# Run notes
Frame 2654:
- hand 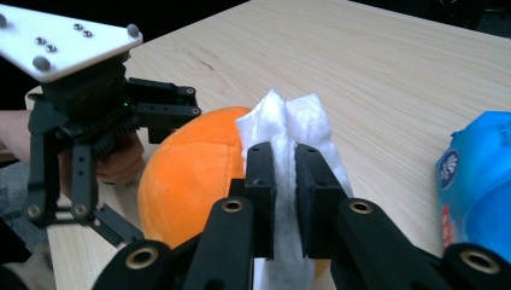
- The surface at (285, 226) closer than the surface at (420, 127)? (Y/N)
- Y
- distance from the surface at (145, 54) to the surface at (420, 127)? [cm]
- 45.6 centimeters
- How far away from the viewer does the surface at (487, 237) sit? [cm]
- 14.2 centimeters
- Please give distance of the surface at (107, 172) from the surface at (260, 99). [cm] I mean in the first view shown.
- 20.0 centimeters
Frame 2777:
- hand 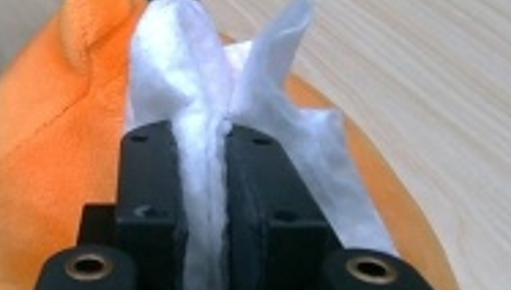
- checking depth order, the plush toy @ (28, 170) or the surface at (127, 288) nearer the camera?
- The surface at (127, 288)
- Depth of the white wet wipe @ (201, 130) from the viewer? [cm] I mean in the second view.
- 10.4 centimeters
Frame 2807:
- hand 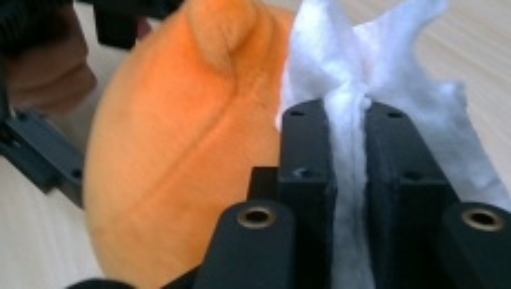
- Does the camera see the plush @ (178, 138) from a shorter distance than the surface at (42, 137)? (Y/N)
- Y
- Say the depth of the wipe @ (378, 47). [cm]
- 12.8 centimeters
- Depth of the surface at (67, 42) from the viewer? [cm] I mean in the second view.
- 13.0 centimeters
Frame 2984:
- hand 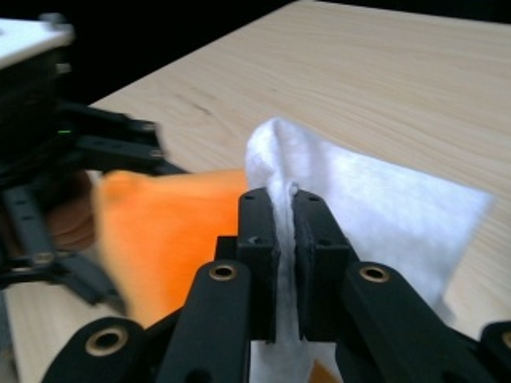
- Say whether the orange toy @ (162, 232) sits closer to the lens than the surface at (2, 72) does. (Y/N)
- Y
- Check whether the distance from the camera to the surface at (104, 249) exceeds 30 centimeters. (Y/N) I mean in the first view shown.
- N
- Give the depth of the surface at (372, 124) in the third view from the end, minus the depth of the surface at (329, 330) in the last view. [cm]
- 19.4 centimeters
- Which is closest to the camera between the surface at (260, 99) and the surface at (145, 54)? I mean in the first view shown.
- The surface at (260, 99)
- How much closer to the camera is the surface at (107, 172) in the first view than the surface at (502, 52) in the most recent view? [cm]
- 17.0 centimeters
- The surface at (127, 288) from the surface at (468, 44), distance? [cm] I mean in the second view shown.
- 28.2 centimeters
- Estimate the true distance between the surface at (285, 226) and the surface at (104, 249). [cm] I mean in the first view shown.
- 21.0 centimeters
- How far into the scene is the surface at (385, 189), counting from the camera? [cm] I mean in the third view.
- 7.7 centimeters
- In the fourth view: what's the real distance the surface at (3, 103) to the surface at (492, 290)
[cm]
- 27.7 centimeters
